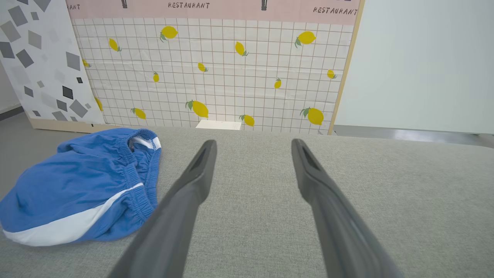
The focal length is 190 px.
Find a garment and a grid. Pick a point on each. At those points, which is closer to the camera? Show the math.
Garment: at (81, 197), depth ≈ 22.2 cm
Grid: at (236, 91), depth ≈ 92.6 cm
Compare the depths: 22.2 < 92.6
Closer: garment
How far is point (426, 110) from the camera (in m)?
1.047
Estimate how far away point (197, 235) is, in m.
0.222
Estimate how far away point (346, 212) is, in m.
0.062
